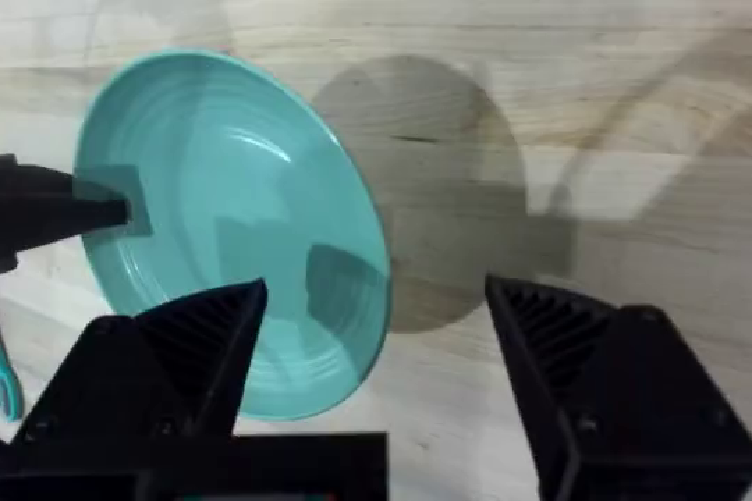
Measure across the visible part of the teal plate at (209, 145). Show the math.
Real size ≈ 16.9 cm
Edges: (91, 109), (380, 344)
Size in pixels = √((380 − 91)² + (344 − 109)²) = 372 px
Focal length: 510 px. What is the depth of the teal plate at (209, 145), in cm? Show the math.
Depth = focal length × real size / size in pixels = 510 × 16.9 / 372 = 23.2 cm
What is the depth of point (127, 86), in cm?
22.2
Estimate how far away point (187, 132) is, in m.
0.235
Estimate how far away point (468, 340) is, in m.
0.327
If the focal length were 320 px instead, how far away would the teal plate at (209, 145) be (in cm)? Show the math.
Depth = focal length × real size / size in pixels = 320 × 16.9 / 372 = 14.5 cm
